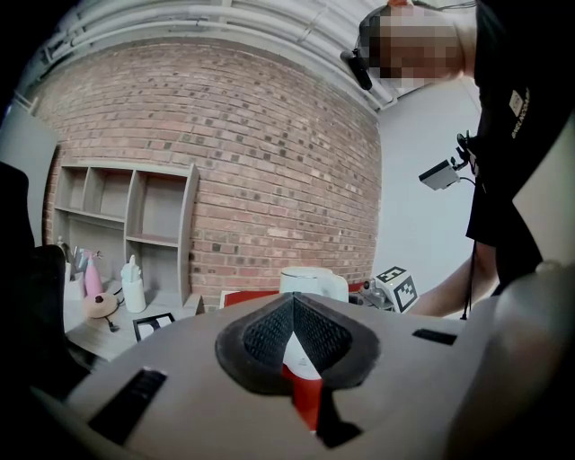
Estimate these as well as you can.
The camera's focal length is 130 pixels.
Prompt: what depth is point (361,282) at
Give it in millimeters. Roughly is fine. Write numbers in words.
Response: one thousand one hundred eighteen millimetres

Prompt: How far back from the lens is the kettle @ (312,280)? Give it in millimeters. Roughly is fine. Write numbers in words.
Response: two hundred seventy-one millimetres

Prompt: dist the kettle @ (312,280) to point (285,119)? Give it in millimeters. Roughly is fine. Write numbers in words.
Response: nine hundred twenty-three millimetres

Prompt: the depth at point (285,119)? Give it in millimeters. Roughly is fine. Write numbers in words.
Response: seven hundred twenty-eight millimetres

